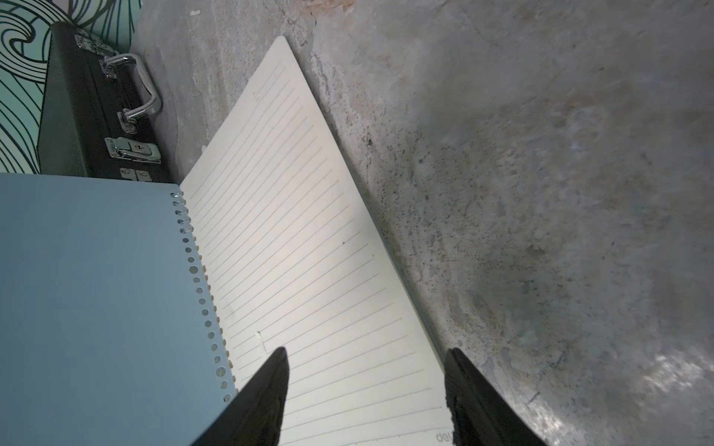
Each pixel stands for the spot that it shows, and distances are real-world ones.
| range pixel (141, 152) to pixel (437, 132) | 30 centimetres |
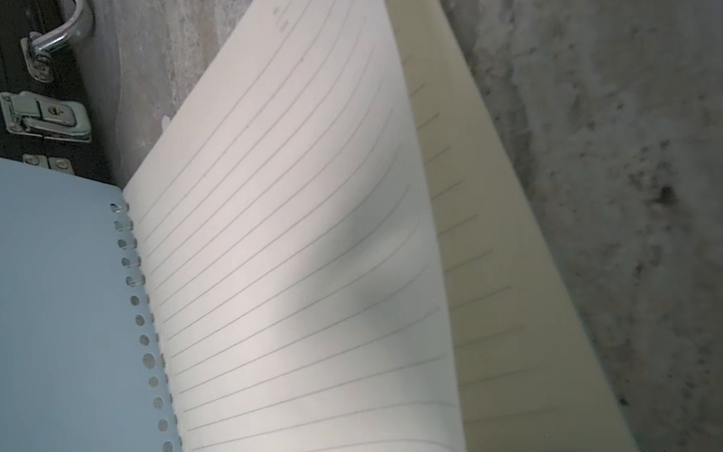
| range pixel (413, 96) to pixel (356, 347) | 7 centimetres |
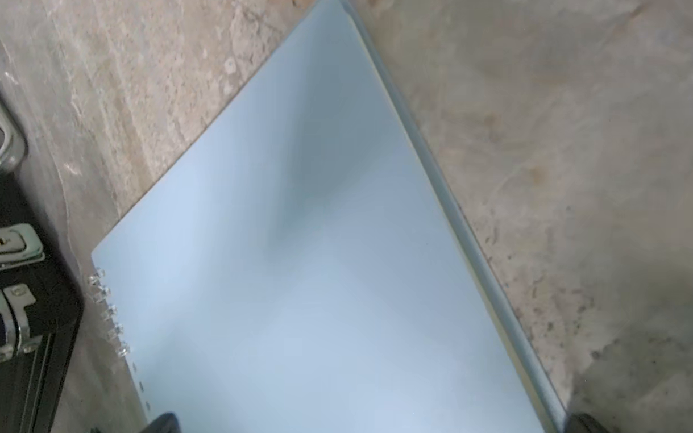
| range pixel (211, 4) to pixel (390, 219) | 10 centimetres |
